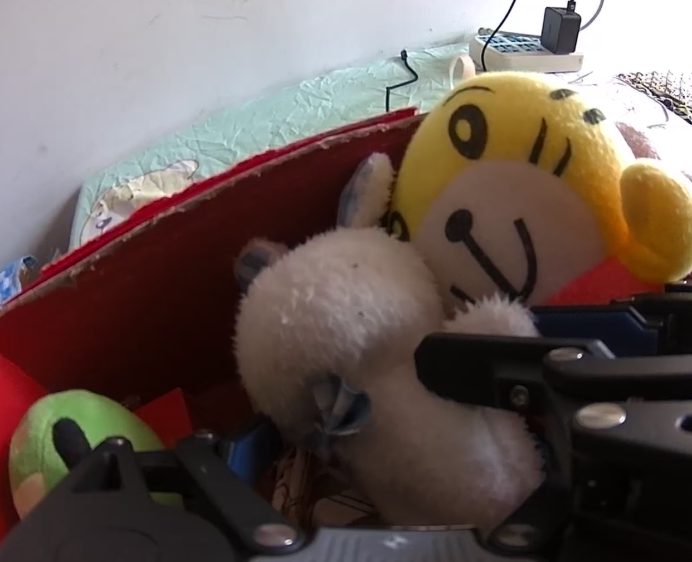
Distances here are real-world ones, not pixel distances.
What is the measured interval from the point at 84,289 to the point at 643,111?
0.602 meters

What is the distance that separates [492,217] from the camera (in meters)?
0.125

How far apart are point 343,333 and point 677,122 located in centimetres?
56.7

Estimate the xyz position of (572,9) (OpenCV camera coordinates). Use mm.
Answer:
(285, -376, 408)

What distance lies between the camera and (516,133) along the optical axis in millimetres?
115

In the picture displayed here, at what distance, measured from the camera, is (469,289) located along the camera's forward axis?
0.447ft

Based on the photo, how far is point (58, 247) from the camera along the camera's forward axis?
1.658ft

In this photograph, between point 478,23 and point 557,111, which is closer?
point 557,111

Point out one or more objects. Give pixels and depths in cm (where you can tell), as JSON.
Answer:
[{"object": "yellow tiger toy", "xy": [531, 177], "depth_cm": 11.4}, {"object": "red cardboard box", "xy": [174, 255], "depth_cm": 16.8}, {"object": "small green toy", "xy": [46, 444]}, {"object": "fluffy white toy", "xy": [330, 327], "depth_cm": 11.1}]

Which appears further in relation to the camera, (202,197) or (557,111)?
(202,197)

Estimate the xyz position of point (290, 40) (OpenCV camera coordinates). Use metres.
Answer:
(-0.082, -0.320, 0.485)

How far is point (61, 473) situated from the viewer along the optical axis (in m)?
0.097

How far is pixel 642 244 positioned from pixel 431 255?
7.2cm

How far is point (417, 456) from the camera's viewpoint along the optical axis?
0.100m

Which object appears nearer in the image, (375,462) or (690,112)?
(375,462)

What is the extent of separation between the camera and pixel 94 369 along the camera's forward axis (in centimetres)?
18.3

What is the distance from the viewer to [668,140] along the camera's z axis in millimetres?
363

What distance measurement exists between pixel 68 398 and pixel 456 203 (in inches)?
6.08
